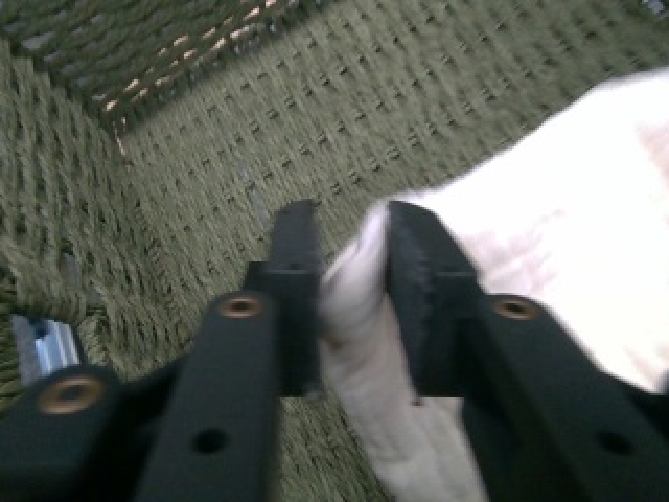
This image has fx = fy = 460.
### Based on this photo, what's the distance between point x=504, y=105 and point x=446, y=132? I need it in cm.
2.8

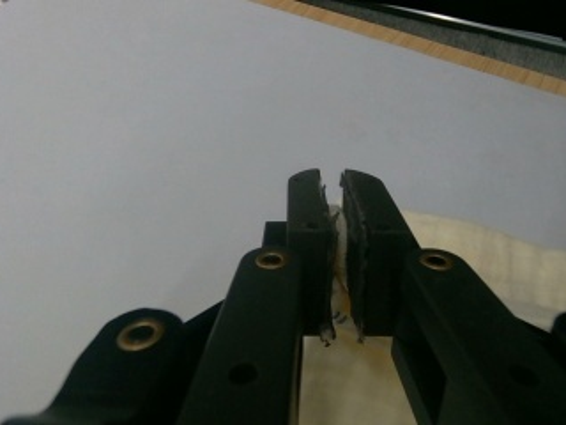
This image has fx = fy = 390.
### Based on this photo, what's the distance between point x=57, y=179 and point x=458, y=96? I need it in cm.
20.0

